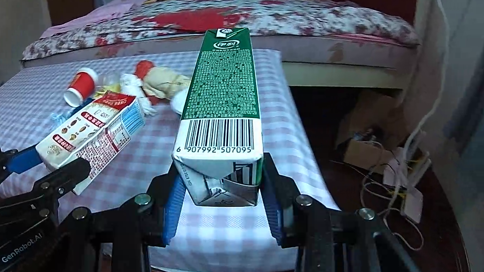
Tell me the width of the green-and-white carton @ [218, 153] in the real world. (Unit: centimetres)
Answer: 3.6 cm
